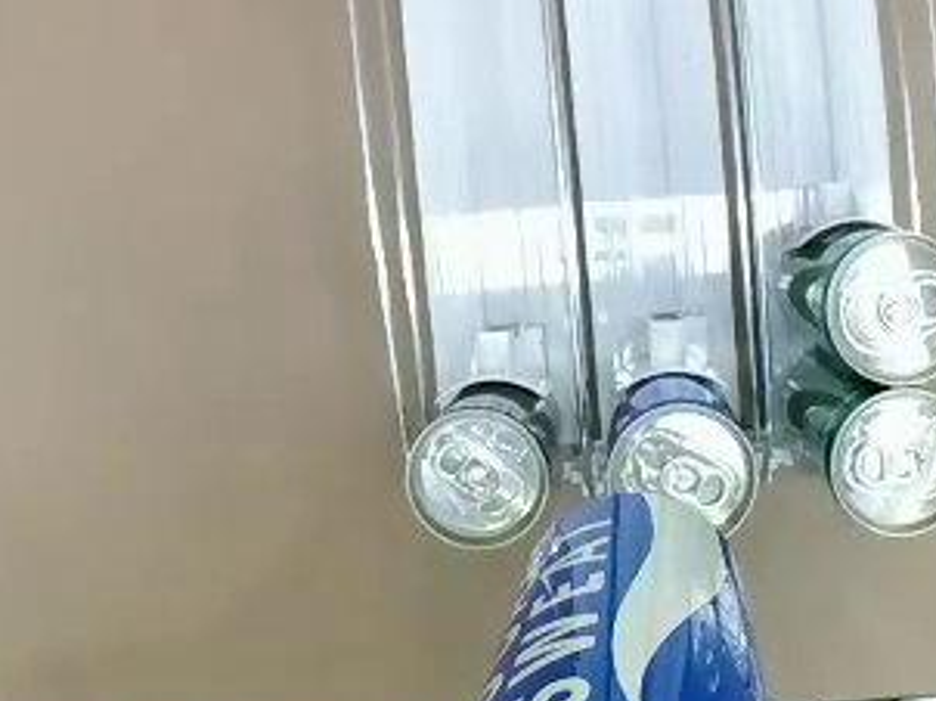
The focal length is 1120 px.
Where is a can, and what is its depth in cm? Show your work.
Pixel: (680, 445)
Opposite edges: (615, 416), (754, 469)
Apparent span = √((754 − 615)² + (469 − 416)²) = 149 px
Real span ≈ 5.2 cm
Distance from the camera = focal length × real span / apparent span = 1120 × 5.2 / 149 = 39.1 cm
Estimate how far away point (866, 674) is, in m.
0.538
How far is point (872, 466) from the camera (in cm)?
37.1
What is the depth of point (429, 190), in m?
0.491
